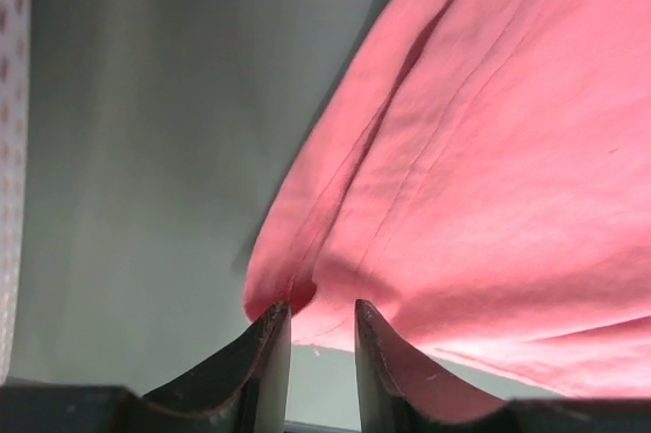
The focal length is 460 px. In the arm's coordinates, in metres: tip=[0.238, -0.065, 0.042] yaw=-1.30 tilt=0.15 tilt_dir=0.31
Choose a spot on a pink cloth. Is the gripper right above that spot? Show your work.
Pink cloth: at (483, 185)
Where the gripper would land: (321, 260)
Gap right in the image ≈ 0.053 m
Gap up in the image ≈ 0.031 m
Image right, in the arm's axes = (cos(yaw), sin(yaw)) = (cos(-1.30), sin(-1.30)) = (0.267, -0.964)
Image up, in the arm's axes = (-sin(yaw), cos(yaw)) = (0.964, 0.267)
Move = gap right × image right + gap up × image up = 0.053 × (0.267, -0.964) + 0.031 × (0.964, 0.267) = (0.044, -0.043) m
Target = tip + move = (0.238, -0.065) + (0.044, -0.043) = (0.282, -0.108) m
Length of the move = √(0.044² + (-0.043)²) = 0.062 m
Lined up (within 0.02 m)? 0.062 ≥ 0.02, so no
